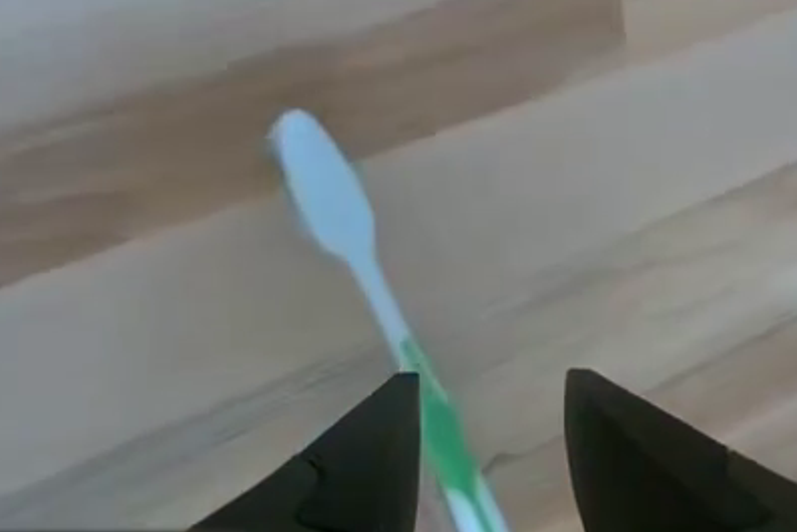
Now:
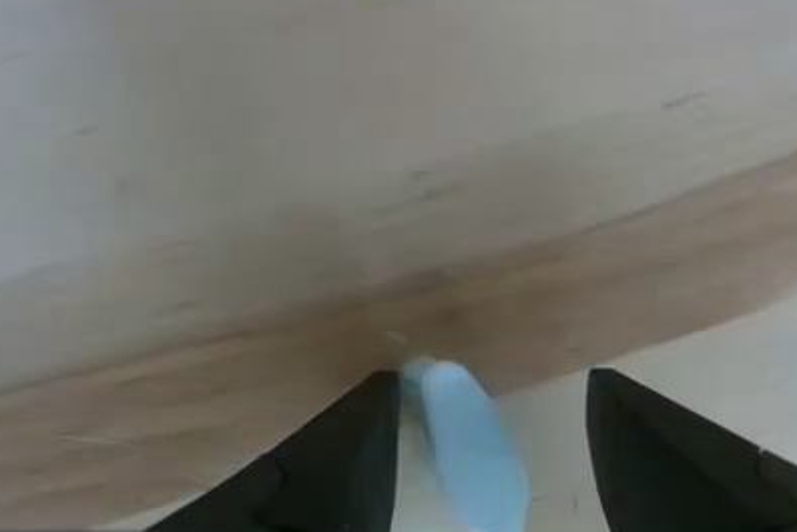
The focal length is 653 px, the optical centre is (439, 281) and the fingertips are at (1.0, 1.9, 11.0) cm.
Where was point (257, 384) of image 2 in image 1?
[151, 151]
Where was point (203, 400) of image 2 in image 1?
[105, 166]
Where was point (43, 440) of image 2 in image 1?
out of view
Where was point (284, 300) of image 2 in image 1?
[167, 77]
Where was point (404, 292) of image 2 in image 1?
[263, 69]
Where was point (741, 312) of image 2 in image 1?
[541, 92]
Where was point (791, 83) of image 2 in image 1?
out of view
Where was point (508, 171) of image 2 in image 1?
out of view
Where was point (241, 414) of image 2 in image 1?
[141, 177]
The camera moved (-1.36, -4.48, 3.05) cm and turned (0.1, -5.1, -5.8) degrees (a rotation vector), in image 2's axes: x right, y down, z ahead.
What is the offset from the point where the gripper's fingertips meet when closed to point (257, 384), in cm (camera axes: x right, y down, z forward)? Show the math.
In image 1: (151, 151)
Lens distortion: small
Without the rotation = (151, 151) rotated by (-0.1, 5.1, 5.8) degrees = (232, 132)
Shift in y = 132 − 384 = -252 px
Pixels from centre = 132 − 281 = -149 px
Depth = (focal length × move down − pixels from centre × move ahead) ÷ shift = (653 × (-4.48) − (-149) × 3.05) ÷ (-252) = (-2925.44 − (-454.45)) ÷ (-252) = -2470.99 ÷ (-252) = 9.8 cm
Right of the camera = (x − centre x) × depth ÷ focal length = (257 − 439) × 9.8 ÷ 653 = -2.7 cm
Down from the camera = (y − centre y) × depth ÷ focal length = (384 − 281) × 9.8 ÷ 653 = 1.5 cm
Offset = (right, down, depth) − fingertips = (-2.7, 1.5, 9.8) − (1.0, 1.9, 11.0) = (-3.7, -0.4, -1.2) cm
Between the fingers? maybe
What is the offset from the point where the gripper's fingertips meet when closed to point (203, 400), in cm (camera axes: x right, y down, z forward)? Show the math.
In image 1: (105, 166)
Lens distortion: small
Without the rotation = (105, 166) rotated by (-0.1, 5.1, 5.8) degrees = (188, 143)
Shift in y = 143 − 400 = -257 px
Pixels from centre = 143 − 281 = -138 px
Depth = (focal length × move down − pixels from centre × move ahead) ÷ shift = (653 × (-4.48) − (-138) × 3.05) ÷ (-257) = (-2925.44 − (-420.9)) ÷ (-257) = -2504.54 ÷ (-257) = 9.7 cm
Right of the camera = (x − centre x) × depth ÷ focal length = (203 − 439) × 9.7 ÷ 653 = -3.5 cm
Down from the camera = (y − centre y) × depth ÷ focal length = (400 − 281) × 9.7 ÷ 653 = 1.8 cm
Offset = (right, down, depth) − fingertips = (-3.5, 1.8, 9.7) − (1.0, 1.9, 11.0) = (-4.5, -0.1, -1.3) cm
Between the fingers? maybe
